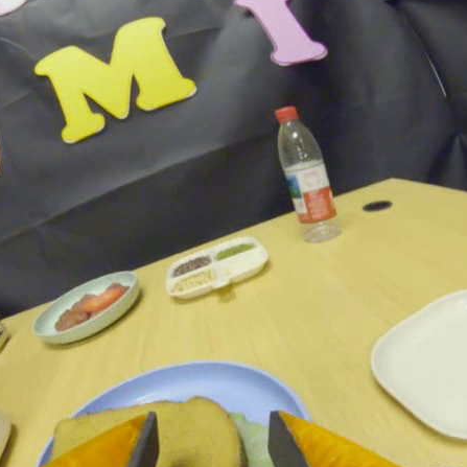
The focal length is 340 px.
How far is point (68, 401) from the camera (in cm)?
30.8
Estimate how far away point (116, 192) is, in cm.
77.4
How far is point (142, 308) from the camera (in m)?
0.496
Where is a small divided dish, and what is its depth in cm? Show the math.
Location: (200, 273)
Edge pixels: (165, 285), (264, 249)
Size in the image = sqrt((264 - 165)^2 + (285 - 249)^2) = 105 px
Real size ≈ 16.7 cm
Depth = focal length * real size / size in the image = 340 * 16.7 / 105 = 54.1 cm
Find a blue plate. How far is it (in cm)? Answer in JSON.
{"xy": [233, 384], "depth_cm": 24.0}
